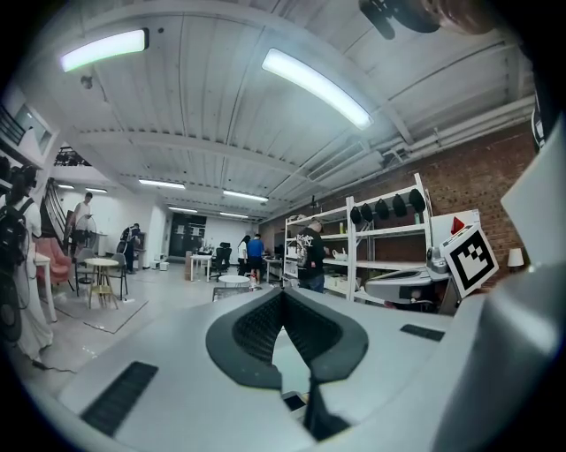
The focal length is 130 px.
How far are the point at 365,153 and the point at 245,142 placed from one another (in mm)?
1960

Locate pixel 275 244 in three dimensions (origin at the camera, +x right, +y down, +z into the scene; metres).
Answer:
(-0.199, 0.711, 4.740)

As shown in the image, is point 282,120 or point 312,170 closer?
point 282,120

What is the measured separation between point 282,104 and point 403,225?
2.40 m

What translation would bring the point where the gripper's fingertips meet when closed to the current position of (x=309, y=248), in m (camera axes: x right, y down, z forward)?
(0.357, 0.253, 1.539)

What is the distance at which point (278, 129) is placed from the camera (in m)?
1.78

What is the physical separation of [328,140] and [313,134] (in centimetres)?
28.7

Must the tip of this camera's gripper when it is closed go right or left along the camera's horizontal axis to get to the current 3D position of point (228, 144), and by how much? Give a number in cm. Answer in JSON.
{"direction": "left", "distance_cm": 92.1}

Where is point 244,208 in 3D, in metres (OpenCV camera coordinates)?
(-1.547, -0.662, 5.538)

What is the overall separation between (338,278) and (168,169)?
443.0 cm

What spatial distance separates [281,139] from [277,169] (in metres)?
0.58

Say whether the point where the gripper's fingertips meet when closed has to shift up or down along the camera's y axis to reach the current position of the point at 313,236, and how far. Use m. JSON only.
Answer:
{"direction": "down", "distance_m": 0.099}

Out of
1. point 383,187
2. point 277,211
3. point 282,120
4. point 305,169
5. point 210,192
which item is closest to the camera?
point 282,120

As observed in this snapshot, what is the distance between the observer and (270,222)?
5923 millimetres

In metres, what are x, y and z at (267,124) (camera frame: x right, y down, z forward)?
(-0.198, -1.470, 1.699)

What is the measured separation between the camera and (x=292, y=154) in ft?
7.68

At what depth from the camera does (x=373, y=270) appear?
166.7 cm

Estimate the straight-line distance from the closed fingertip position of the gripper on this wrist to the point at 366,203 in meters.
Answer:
1.96

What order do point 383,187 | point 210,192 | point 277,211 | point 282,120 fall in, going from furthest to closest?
point 277,211
point 210,192
point 383,187
point 282,120

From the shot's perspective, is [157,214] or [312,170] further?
[157,214]

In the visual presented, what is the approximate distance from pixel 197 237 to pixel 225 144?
4618 mm

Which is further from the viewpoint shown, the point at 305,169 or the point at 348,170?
the point at 305,169

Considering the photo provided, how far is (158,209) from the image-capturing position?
4.09 m

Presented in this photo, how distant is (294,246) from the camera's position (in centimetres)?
320.1

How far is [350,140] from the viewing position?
5.592ft

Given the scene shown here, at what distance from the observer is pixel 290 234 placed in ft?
11.95

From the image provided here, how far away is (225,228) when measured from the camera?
5.50 m
